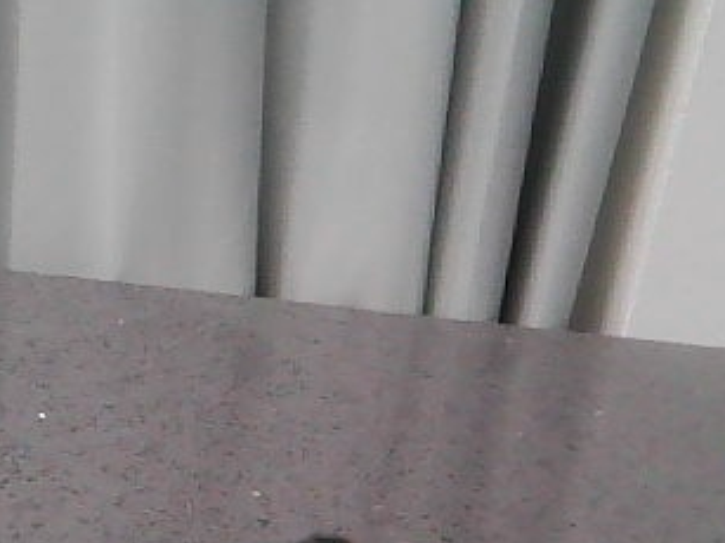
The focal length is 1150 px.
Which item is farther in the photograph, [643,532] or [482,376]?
[482,376]

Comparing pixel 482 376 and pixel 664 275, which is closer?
pixel 482 376

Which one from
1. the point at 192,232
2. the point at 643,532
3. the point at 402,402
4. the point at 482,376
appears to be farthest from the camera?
the point at 192,232

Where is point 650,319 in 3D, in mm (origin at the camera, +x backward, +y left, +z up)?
(-755, -185, -31)

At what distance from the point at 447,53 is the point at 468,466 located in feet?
0.83

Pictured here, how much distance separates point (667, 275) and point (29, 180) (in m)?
0.41

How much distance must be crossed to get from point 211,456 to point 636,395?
0.883ft

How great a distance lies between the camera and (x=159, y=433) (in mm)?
546

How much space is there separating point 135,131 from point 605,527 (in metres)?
0.36

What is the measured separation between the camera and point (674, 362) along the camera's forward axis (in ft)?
2.40

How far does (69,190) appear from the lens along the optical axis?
2.373 ft

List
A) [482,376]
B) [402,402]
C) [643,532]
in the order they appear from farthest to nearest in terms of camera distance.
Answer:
[482,376] > [402,402] > [643,532]

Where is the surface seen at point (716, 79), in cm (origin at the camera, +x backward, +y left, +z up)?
(-70.2, -20.8, 11.3)

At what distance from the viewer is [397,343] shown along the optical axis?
0.69 meters

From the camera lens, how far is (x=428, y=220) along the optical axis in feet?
2.38

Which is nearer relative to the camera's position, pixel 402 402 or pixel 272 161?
pixel 402 402

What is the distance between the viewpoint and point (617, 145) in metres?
0.73

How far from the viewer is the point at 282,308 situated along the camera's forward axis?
2.370 ft

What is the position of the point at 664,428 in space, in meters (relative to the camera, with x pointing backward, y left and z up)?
(-0.638, -0.164, -0.086)

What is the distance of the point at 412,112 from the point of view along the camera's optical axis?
0.69 metres

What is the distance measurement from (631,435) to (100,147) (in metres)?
0.36

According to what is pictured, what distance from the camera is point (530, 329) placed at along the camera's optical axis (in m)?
0.75
